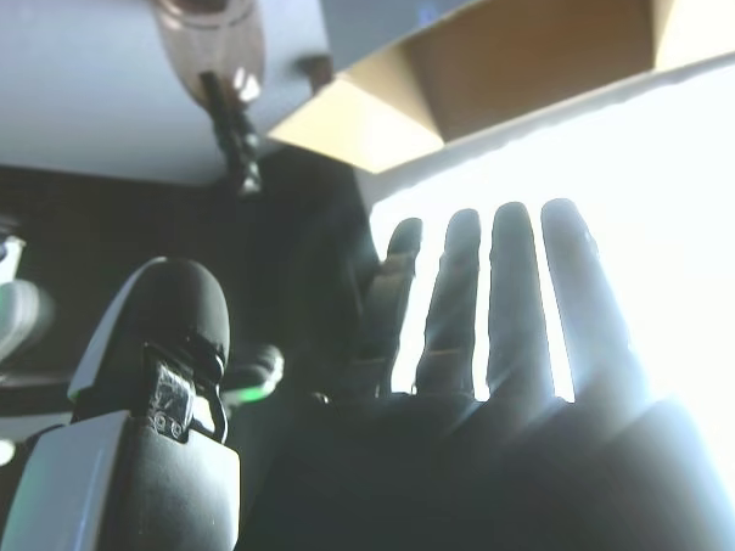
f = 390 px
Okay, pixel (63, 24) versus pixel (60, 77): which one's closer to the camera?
Pixel (63, 24).
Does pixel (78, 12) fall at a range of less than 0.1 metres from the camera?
No.
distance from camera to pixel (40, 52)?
0.29 metres.
